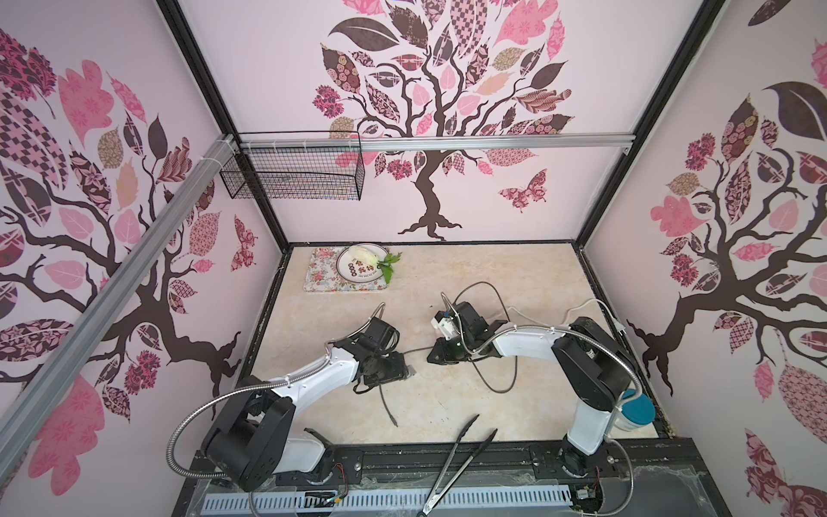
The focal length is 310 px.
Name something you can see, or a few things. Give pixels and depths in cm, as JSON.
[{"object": "floral placemat", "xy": [322, 275], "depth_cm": 113.3}, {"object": "white patterned plate", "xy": [359, 263], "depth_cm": 116.0}, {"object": "white flower with leaves", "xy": [366, 253], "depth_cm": 112.6}, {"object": "black wire basket", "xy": [293, 161], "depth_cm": 94.9}, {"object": "white power strip cord", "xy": [618, 325], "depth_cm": 103.1}, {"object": "black metal tongs", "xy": [450, 480], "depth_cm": 71.9}]
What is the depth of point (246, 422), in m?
0.473
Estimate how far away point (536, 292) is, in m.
1.087
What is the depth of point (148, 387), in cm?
65.0
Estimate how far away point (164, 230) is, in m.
0.651
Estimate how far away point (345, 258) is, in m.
1.162
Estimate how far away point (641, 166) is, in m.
0.961
